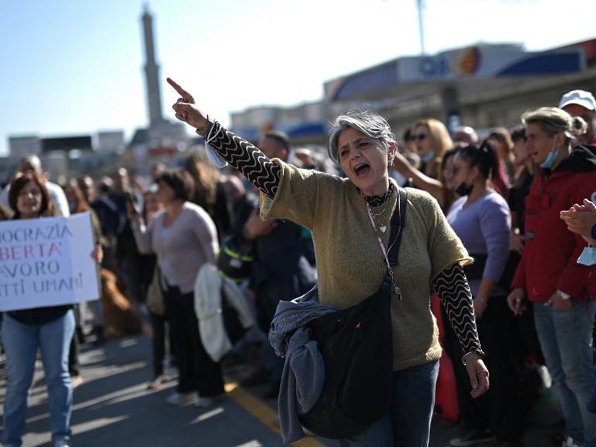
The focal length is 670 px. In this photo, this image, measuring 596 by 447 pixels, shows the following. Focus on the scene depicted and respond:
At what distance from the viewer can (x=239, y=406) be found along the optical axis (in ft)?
19.2

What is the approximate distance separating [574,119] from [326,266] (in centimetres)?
222

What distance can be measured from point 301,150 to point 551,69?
92.3 ft

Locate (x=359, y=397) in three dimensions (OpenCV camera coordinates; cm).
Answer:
(23, 65, 249)

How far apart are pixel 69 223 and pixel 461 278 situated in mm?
3584

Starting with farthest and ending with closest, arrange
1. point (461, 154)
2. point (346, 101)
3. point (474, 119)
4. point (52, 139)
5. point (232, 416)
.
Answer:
point (52, 139), point (474, 119), point (346, 101), point (232, 416), point (461, 154)

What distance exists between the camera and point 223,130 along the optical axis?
256 centimetres

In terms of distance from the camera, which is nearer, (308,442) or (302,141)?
(308,442)

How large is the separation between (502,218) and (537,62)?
94.6 ft

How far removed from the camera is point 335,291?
2.71m

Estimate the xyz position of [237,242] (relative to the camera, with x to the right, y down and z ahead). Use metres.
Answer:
(-0.52, 0.16, 5.80)

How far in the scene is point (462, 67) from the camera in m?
28.7

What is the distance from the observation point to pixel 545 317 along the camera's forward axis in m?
4.00

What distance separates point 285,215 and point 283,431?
0.87 meters

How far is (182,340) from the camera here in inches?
242

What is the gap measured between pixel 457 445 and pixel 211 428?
1959 millimetres

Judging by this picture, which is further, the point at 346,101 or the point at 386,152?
the point at 346,101

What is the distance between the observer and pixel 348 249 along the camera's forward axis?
8.78 feet

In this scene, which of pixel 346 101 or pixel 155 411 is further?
pixel 346 101

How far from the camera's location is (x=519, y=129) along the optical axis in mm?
5752

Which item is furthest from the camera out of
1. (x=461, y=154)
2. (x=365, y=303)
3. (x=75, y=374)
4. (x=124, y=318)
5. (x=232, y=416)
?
(x=124, y=318)

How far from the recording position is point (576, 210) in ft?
9.73

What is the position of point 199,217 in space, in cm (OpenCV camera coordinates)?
(-87, -5, 590)
